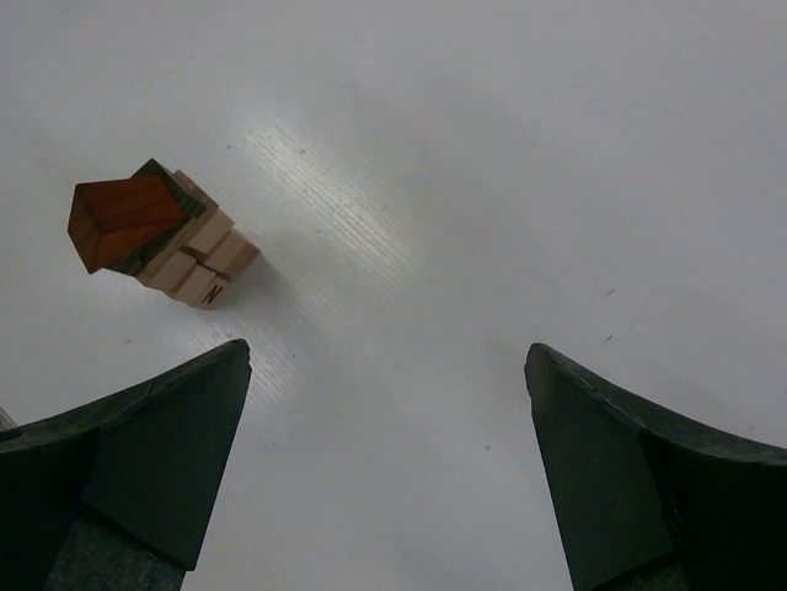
Input: If I wanted my jaws lined up with the top cube at column 121, row 219, how far would I slide sideways? Reply in plain English.
Output: Just about 14.1 cm to the left.
Input: would 7 cm of forward travel leave the gripper short of the top cube at column 121, row 219
Output: yes
